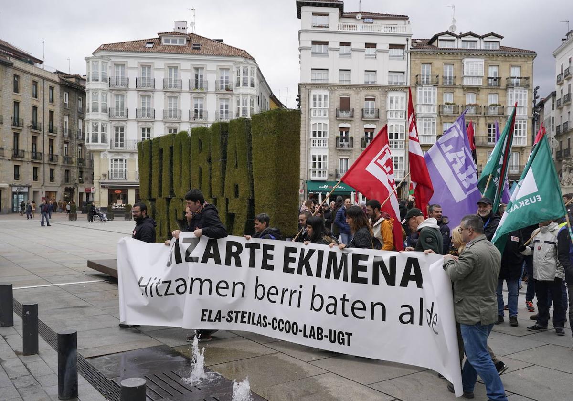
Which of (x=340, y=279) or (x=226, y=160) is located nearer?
(x=340, y=279)

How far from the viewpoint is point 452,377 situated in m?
4.39

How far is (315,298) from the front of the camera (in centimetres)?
559

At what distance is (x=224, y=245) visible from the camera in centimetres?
624

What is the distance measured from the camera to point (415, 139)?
7664 millimetres

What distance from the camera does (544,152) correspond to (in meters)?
5.90

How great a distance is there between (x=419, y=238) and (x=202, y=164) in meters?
5.62

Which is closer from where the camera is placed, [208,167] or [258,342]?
[258,342]

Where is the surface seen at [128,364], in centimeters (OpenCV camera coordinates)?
(-171, 176, 523)

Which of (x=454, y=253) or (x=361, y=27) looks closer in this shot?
(x=454, y=253)

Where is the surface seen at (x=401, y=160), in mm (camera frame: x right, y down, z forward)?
(11205, -3890, 47312)

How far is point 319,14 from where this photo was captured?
47031 millimetres

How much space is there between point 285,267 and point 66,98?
62.0 meters

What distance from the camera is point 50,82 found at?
56625 mm

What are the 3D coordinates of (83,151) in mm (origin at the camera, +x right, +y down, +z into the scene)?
(-26646, -6419, 63594)

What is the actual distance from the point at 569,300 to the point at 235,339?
13.8 ft

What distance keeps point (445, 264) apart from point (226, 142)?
5.79 meters

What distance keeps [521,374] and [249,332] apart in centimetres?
326

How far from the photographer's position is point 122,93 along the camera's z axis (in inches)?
2024

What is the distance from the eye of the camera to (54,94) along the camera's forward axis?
5738cm

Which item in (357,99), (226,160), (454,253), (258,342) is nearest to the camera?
(454,253)

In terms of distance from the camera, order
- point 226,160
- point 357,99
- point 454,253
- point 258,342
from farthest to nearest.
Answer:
point 357,99 → point 226,160 → point 258,342 → point 454,253

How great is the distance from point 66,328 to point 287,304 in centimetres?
311
